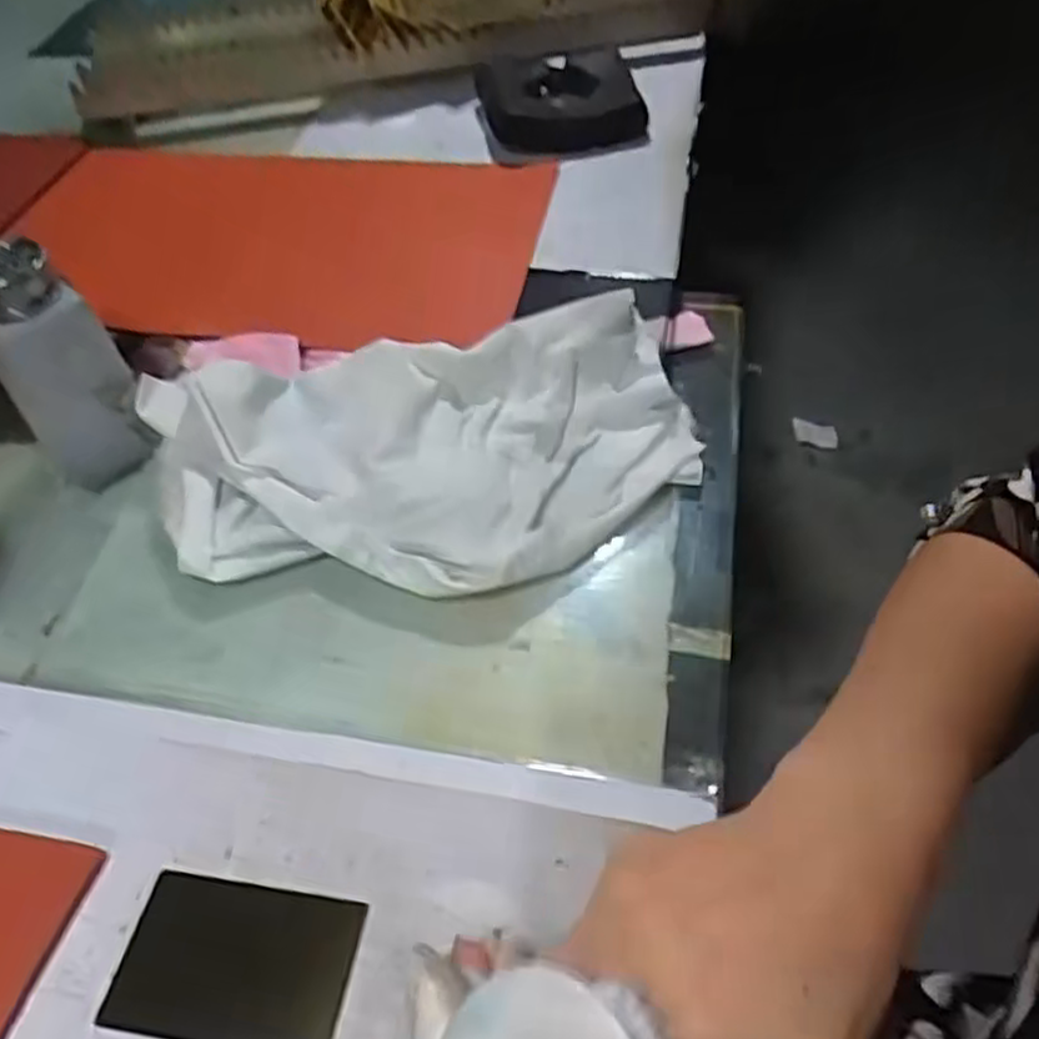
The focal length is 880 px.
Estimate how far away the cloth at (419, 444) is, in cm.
45.6
